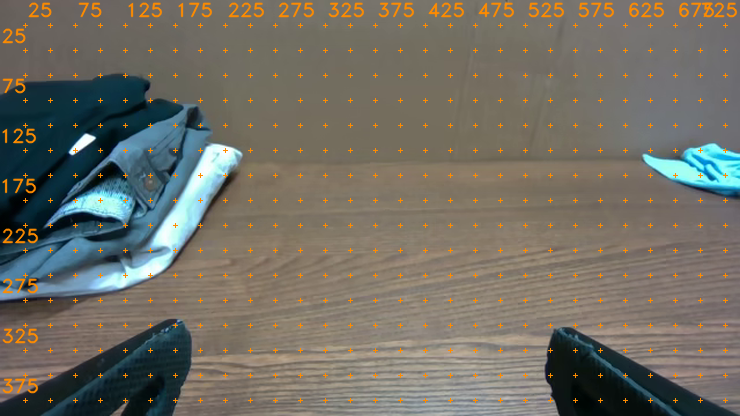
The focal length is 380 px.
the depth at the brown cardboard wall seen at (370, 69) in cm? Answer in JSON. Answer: {"result_cm": 55.3}
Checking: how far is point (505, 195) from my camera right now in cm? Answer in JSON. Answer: {"result_cm": 54.0}
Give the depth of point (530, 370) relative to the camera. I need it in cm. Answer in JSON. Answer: {"result_cm": 28.8}
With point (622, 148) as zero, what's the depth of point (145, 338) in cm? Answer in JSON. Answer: {"result_cm": -60.2}
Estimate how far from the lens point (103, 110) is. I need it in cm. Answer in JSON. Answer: {"result_cm": 36.7}
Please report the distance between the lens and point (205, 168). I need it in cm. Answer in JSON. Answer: {"result_cm": 45.5}
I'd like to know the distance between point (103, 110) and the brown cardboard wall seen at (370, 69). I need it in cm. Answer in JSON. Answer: {"result_cm": 34.0}
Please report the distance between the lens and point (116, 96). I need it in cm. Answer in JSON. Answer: {"result_cm": 38.5}
